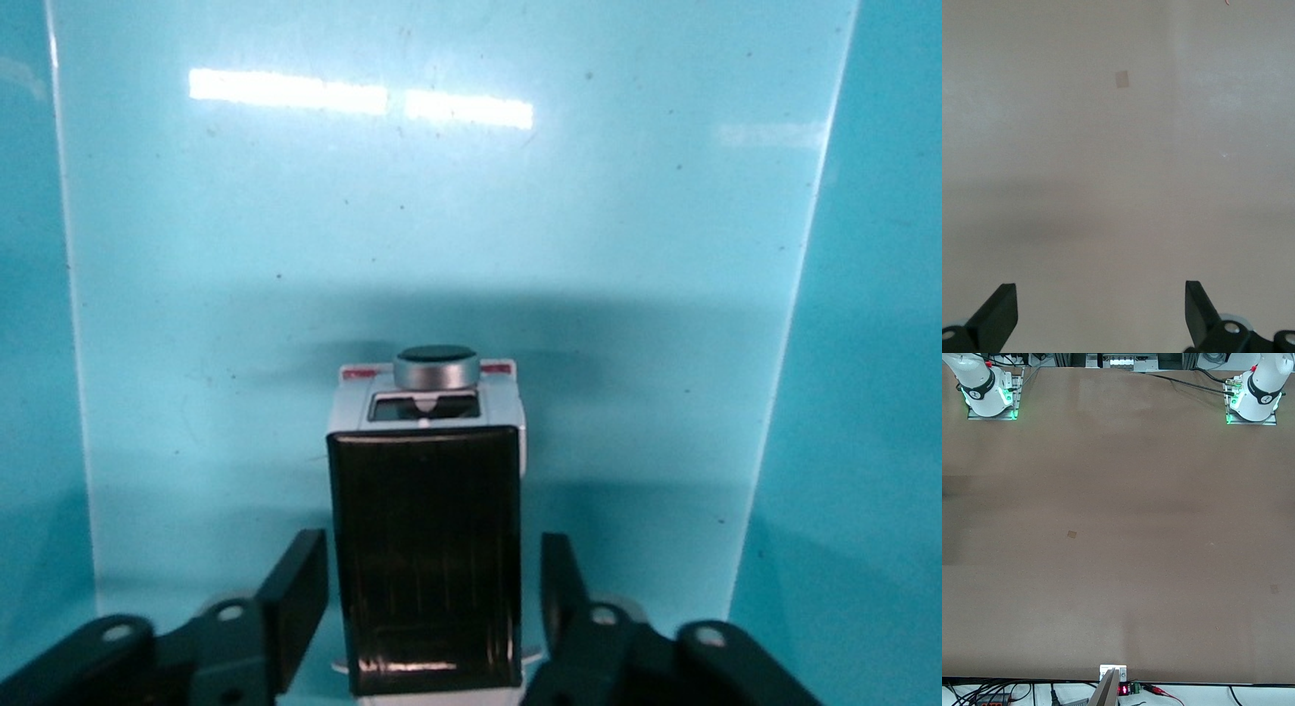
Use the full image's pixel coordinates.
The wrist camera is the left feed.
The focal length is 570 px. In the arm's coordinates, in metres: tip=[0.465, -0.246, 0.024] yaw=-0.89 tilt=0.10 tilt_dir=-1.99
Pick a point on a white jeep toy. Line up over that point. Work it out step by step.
White jeep toy: at (427, 553)
Where the gripper would land: (436, 562)
Offset right in the image ≈ -0.002 m
Offset up in the image ≈ 0.018 m
Image right, in the arm's axes = (cos(yaw), sin(yaw)) = (cos(-0.89), sin(-0.89)) = (0.629, -0.777)
Image up, in the arm's axes = (-sin(yaw), cos(yaw)) = (0.777, 0.629)
Move = offset right × image right + offset up × image up = -0.002 × (0.629, -0.777) + 0.018 × (0.777, 0.629) = (0.013, 0.013) m
New position = tip + move = (0.465, -0.246) + (0.013, 0.013) = (0.478, -0.233) m
Length of the move = √(0.013² + 0.013²) = 0.018 m
Lined up before the move (within 0.02 m)? 0.018 < 0.02, so yes
